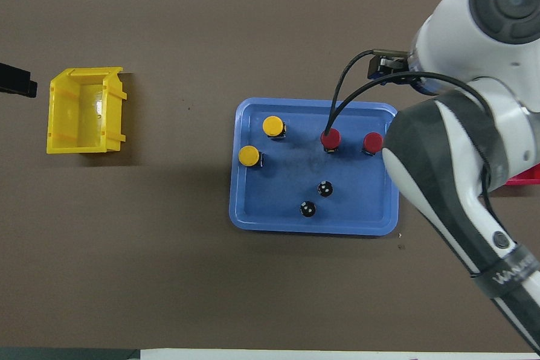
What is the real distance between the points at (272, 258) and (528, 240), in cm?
51.9
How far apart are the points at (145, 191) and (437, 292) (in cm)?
61.9
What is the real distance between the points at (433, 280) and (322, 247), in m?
0.230
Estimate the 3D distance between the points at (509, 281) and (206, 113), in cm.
69.8
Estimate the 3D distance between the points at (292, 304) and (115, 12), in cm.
71.4
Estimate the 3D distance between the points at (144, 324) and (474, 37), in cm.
80.8
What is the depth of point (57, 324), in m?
0.809
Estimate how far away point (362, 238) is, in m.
0.833
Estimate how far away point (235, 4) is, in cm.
89.1
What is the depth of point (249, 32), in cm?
88.6
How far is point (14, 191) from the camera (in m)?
0.845
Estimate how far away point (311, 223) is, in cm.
81.4
